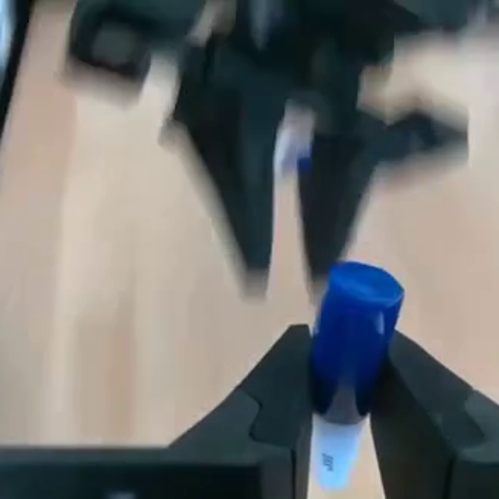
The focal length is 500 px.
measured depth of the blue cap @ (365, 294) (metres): 0.08
